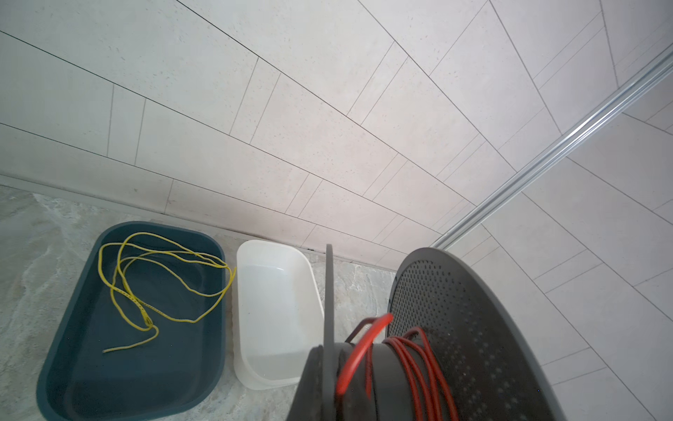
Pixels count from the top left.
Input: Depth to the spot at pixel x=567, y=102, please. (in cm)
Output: 54.9 cm.
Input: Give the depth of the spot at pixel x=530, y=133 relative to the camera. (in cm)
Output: 58.7 cm.
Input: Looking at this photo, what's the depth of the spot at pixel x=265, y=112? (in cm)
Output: 40.8 cm.
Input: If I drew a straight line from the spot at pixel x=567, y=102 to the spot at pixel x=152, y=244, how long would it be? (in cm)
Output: 90.8 cm.
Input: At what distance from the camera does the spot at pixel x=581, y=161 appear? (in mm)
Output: 600 mm.
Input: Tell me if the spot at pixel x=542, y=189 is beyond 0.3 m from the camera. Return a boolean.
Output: True
